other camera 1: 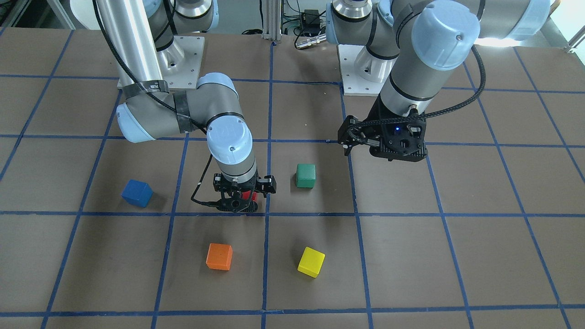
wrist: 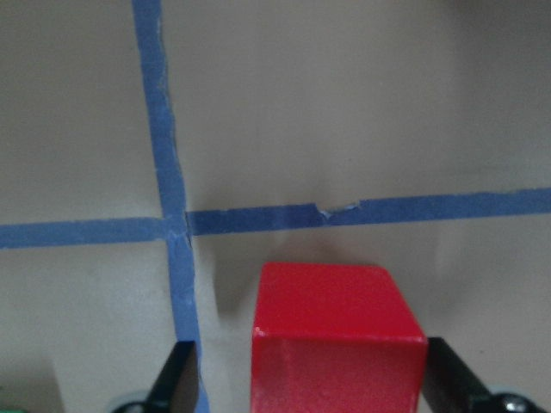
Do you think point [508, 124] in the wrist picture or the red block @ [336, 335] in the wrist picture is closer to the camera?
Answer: The red block @ [336, 335] in the wrist picture.
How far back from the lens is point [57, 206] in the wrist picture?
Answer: Roughly 0.153 m.
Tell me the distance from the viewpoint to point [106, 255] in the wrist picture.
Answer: Roughly 0.158 m.
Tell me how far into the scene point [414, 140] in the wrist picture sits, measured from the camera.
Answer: Roughly 0.145 m.
